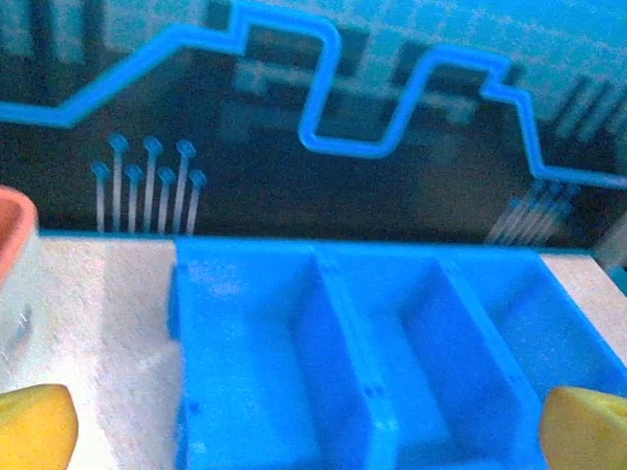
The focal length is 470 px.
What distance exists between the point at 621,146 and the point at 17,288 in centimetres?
80.9

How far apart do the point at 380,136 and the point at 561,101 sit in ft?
0.838

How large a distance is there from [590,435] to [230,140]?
51.2 centimetres

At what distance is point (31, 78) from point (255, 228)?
1.044ft

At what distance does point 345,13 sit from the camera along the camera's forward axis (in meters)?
0.481

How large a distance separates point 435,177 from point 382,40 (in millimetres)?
231

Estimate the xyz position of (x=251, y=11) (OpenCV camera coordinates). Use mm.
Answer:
(-61, -218, 455)

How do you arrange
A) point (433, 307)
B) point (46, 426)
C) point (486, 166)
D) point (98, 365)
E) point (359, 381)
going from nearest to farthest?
1. point (46, 426)
2. point (359, 381)
3. point (98, 365)
4. point (433, 307)
5. point (486, 166)

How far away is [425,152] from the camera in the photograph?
2.089ft

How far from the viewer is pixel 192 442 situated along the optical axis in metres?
0.315

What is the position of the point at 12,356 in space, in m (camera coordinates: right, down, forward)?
(-0.204, 0.082, 0.309)

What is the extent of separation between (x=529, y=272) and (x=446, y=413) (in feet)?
0.721

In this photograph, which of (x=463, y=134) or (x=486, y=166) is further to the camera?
(x=486, y=166)

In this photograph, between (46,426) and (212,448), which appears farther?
(212,448)

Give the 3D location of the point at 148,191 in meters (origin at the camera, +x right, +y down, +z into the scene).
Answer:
(-0.202, -0.054, 0.568)

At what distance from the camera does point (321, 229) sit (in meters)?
0.690

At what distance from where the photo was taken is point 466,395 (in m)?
0.490

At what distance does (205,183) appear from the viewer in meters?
0.582

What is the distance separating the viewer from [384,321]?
1.964 feet

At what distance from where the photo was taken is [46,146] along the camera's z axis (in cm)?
49.5

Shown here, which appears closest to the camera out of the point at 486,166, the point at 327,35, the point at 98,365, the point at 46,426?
the point at 46,426

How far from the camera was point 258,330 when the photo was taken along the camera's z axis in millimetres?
529

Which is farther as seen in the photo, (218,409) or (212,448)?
(218,409)
